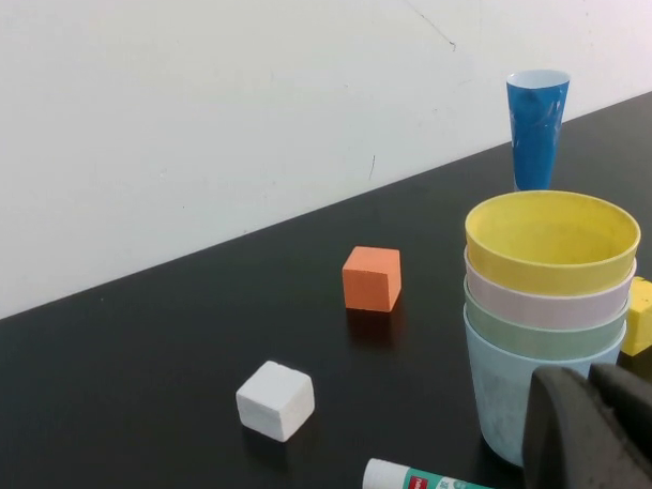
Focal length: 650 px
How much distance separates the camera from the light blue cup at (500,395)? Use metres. 0.336 metres.
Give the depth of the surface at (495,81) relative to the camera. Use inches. 30.0 inches.
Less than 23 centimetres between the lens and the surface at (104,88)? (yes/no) No.
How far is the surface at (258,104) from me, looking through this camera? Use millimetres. 607 millimetres.
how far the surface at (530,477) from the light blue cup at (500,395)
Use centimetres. 23.3 centimetres.
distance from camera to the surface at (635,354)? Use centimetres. 42.8 centimetres.
